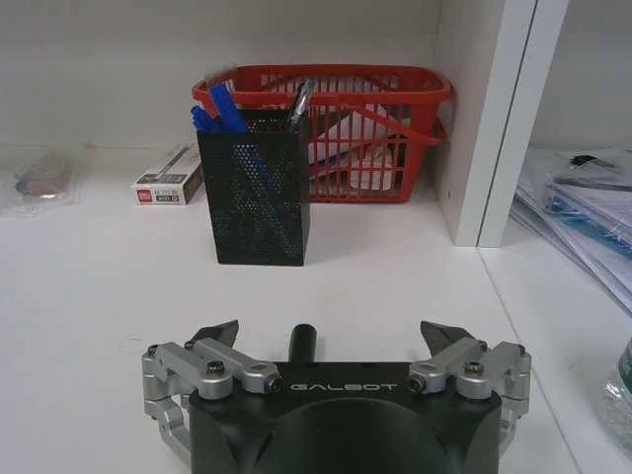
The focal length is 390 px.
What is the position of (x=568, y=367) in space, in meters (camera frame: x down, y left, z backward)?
(0.074, -0.150, -0.220)

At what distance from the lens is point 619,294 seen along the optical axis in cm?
26.3

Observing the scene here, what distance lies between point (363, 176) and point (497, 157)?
0.13 m

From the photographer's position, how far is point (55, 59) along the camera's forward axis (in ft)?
1.68

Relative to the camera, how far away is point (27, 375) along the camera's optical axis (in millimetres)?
220

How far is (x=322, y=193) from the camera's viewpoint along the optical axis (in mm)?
398

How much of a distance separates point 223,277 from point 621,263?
294 millimetres

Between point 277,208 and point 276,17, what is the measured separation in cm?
29.5

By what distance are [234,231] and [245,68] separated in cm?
27.2

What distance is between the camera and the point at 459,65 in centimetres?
33.6

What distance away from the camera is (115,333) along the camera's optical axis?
0.25 meters

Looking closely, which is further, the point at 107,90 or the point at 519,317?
the point at 107,90

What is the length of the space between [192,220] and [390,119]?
20.7cm

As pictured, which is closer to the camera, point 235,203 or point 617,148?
point 235,203

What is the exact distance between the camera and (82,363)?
0.743 feet

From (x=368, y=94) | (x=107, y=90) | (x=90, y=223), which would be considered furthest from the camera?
(x=107, y=90)

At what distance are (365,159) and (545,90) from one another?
27.2 centimetres

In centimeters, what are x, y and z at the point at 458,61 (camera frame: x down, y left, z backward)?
(-15.9, -13.3, -34.1)

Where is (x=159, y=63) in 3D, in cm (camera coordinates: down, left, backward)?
(-23.0, 19.5, -49.8)

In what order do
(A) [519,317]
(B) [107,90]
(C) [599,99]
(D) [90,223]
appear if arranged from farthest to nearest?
(B) [107,90] > (C) [599,99] > (D) [90,223] > (A) [519,317]

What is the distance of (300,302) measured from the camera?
0.27m

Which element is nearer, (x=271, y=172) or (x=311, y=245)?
(x=271, y=172)

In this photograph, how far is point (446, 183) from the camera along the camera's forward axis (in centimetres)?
36.6
